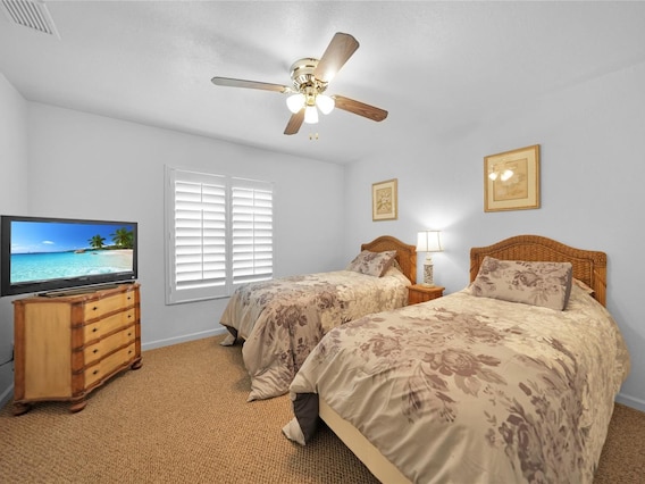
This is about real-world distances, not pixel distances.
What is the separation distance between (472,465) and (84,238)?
2.96 metres

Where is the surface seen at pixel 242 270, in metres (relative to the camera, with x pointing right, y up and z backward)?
(-1.05, -0.39, -3.63)

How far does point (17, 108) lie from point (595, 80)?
4727 millimetres

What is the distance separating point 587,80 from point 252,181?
351cm

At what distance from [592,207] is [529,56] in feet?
4.21

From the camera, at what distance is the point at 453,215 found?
9.98 ft

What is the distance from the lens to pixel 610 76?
6.38ft

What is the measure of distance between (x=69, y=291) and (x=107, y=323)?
0.37 metres

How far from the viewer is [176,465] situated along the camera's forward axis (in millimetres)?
1526

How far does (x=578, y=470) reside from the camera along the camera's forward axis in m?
0.96

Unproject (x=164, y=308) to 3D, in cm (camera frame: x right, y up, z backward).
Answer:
(-180, -76, -317)

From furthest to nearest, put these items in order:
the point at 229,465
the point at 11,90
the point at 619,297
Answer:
1. the point at 11,90
2. the point at 619,297
3. the point at 229,465

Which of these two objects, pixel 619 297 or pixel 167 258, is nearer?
pixel 619 297

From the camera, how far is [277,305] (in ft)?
7.61

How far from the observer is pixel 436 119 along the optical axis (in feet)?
9.02

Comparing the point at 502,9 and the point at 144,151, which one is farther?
the point at 144,151

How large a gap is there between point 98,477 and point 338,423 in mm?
1285

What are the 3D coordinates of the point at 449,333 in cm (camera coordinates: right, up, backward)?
(70, -50, -144)

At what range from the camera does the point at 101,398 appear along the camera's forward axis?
2159mm

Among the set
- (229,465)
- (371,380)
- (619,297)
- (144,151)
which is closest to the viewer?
(371,380)

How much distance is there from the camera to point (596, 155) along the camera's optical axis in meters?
2.02

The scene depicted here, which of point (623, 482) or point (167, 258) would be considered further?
point (167, 258)

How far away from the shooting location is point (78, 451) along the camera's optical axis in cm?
165
